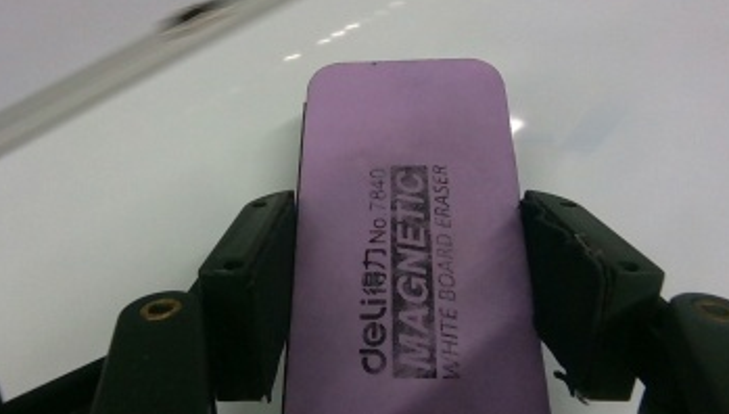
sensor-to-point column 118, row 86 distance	15.7 cm
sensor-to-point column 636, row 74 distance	14.8 cm
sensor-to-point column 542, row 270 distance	8.2 cm
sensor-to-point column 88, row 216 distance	13.8 cm
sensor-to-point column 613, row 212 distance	12.9 cm
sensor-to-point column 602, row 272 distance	6.7 cm
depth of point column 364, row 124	10.1 cm
